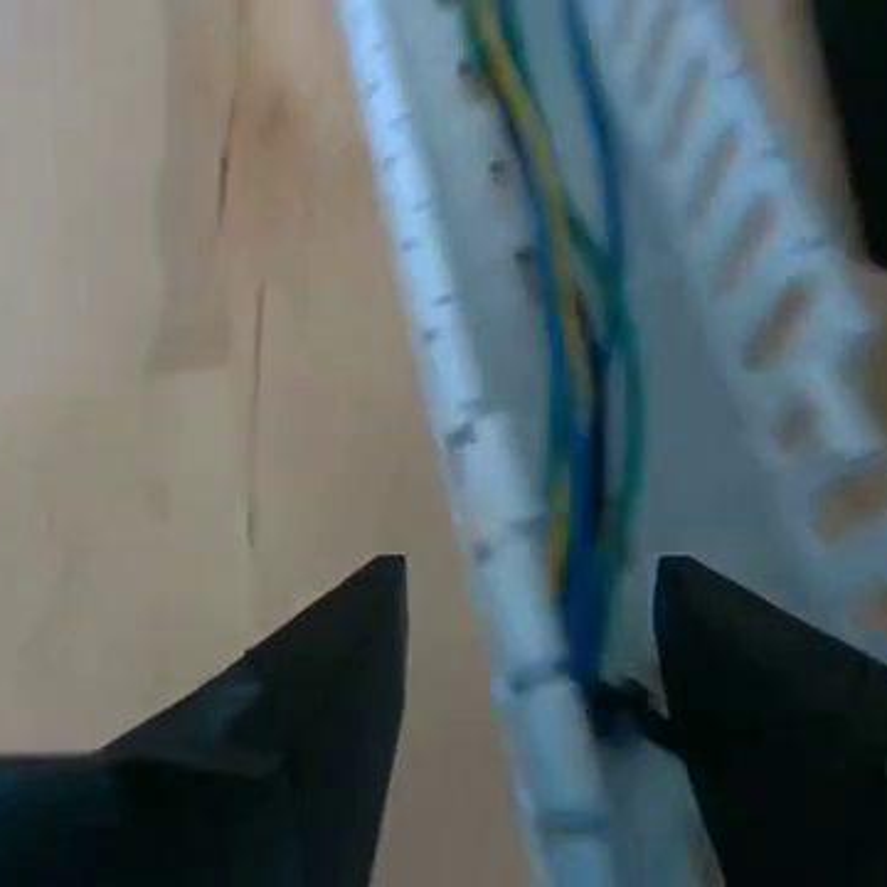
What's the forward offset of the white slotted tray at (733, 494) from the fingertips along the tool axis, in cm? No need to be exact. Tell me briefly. About 3 cm, forward only.
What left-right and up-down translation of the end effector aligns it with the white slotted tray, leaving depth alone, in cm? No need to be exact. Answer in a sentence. I'd say 4 cm to the right and 0 cm up.
